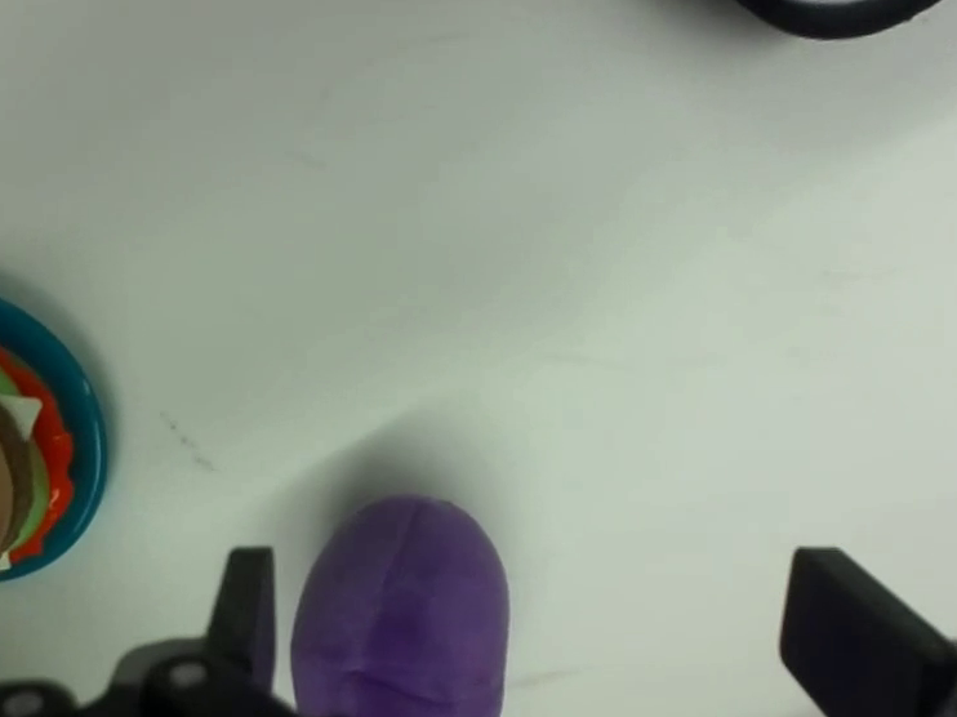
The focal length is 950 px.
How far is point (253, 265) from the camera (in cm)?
28.9
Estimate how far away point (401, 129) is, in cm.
27.6
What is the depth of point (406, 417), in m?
0.297
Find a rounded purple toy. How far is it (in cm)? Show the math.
Position in the image: (401, 619)
Opposite edges: (310, 576), (505, 670)
Apparent span = √((505 − 310)² + (670 − 576)²) = 216 px
Physical span ≈ 5.9 cm
Depth = focal length × physical span / apparent span = 950 × 5.9 / 216 = 25.9 cm
